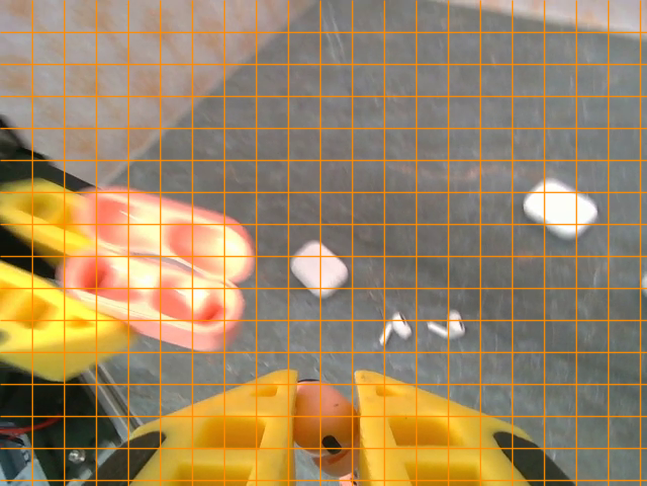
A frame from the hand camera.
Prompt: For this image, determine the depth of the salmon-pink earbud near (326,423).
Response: 0.081 meters

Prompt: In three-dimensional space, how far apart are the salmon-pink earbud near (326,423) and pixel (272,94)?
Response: 0.595 meters

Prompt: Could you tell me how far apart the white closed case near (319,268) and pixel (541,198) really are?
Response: 0.228 meters

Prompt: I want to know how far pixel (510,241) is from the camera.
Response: 0.389 meters

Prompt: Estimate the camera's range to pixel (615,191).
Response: 0.387 meters

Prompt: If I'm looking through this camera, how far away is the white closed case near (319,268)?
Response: 0.406 meters

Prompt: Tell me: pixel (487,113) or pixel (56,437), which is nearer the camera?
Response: pixel (56,437)

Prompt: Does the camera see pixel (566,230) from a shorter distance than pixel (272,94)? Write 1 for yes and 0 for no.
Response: 1

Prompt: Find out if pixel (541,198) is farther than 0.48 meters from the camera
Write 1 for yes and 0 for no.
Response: 0

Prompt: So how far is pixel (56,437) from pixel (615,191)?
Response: 0.609 meters

